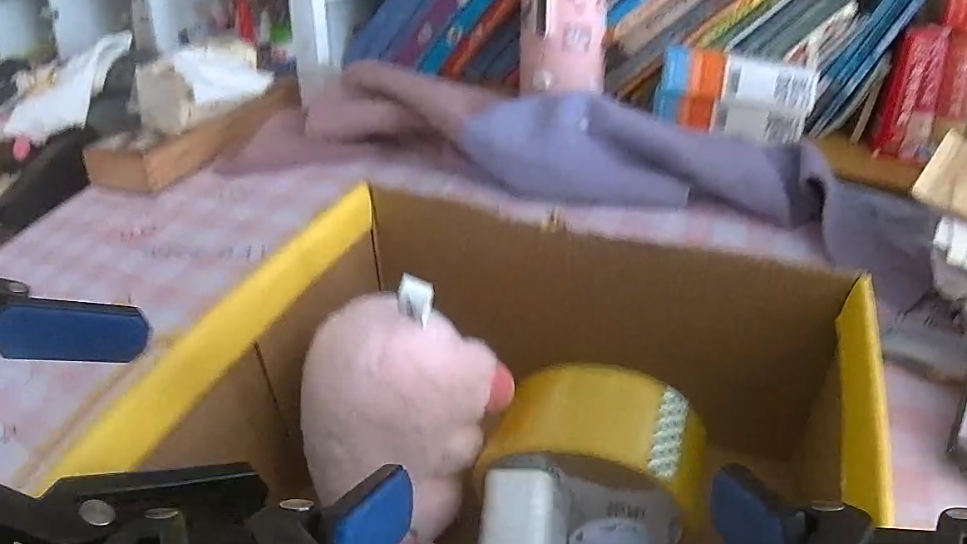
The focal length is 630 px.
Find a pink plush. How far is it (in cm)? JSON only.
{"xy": [392, 390], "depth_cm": 21.7}
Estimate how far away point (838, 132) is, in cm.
58.0
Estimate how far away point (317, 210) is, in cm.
51.3
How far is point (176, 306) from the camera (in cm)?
40.4
